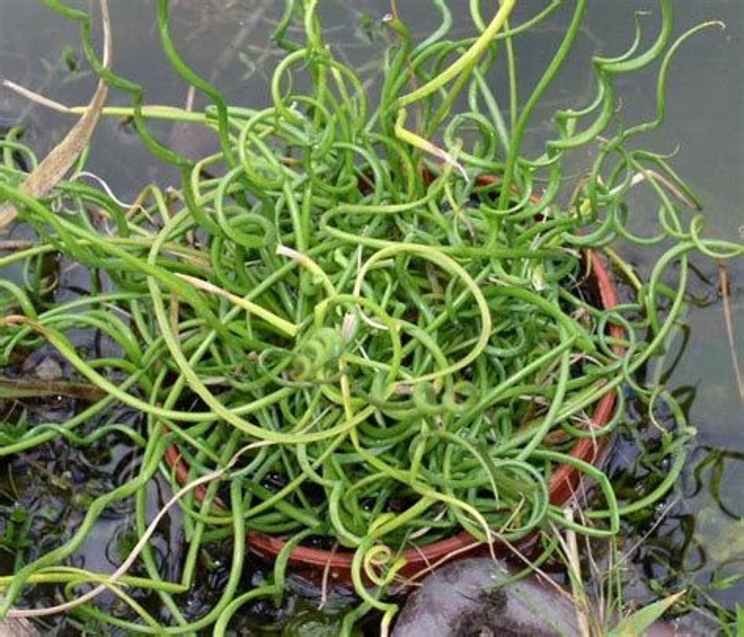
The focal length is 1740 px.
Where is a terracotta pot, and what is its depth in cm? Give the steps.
Location: (457, 542)
Opposite edges: (294, 567), (614, 397)
Apparent size = √((614 - 294)² + (567 - 397)²) = 362 px
Physical size ≈ 19.0 cm
Depth = focal length × physical size / apparent size = 1740 × 19.0 / 362 = 91.3 cm
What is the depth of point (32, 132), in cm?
108.7
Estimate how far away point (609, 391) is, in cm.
91.9
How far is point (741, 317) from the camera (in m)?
1.007
